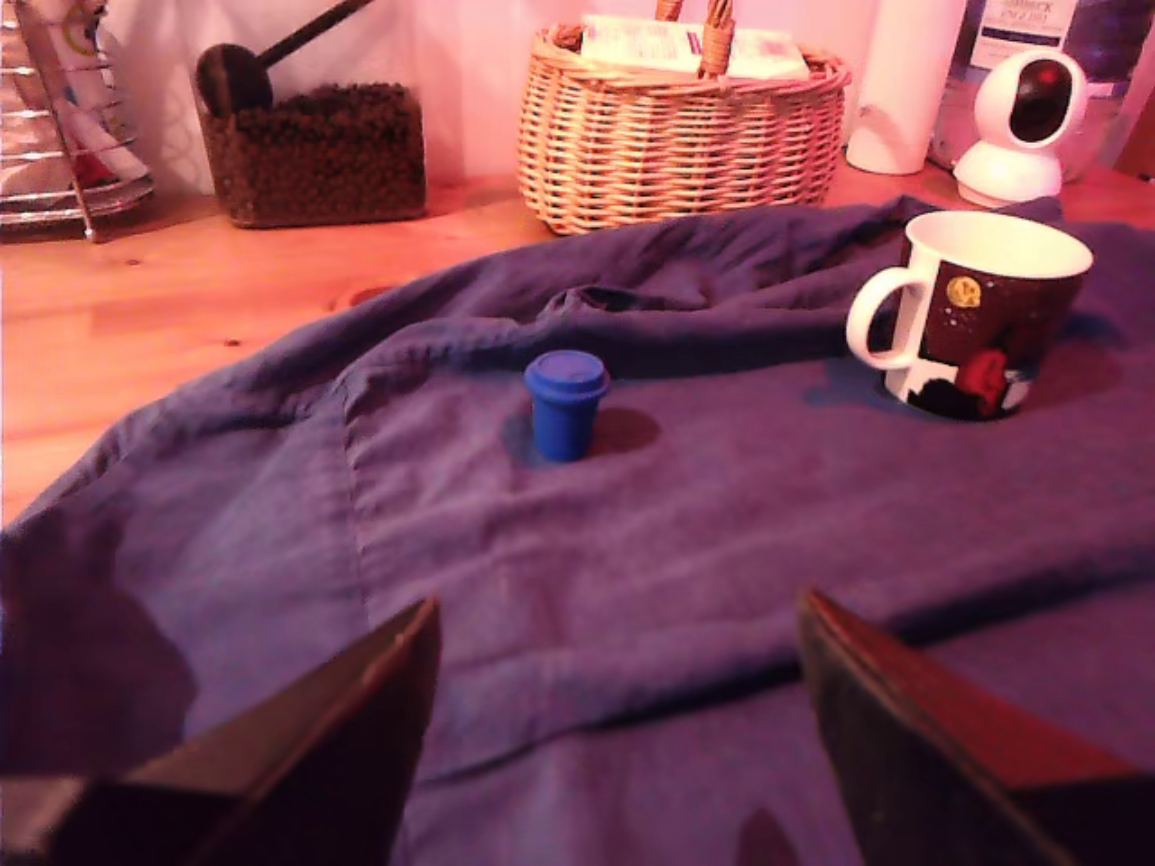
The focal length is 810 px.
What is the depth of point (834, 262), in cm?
52.3
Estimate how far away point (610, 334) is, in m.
0.391
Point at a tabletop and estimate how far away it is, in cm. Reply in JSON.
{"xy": [542, 596], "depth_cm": 28.3}
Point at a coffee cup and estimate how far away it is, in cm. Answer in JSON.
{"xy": [984, 311], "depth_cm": 36.8}
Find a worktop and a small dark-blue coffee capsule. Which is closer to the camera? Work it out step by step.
Worktop: at (181, 345), depth ≈ 43.2 cm
Small dark-blue coffee capsule: at (569, 403), depth ≈ 33.4 cm
Compare the depths: 33.4 < 43.2
Closer to the camera: small dark-blue coffee capsule
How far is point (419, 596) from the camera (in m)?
0.279
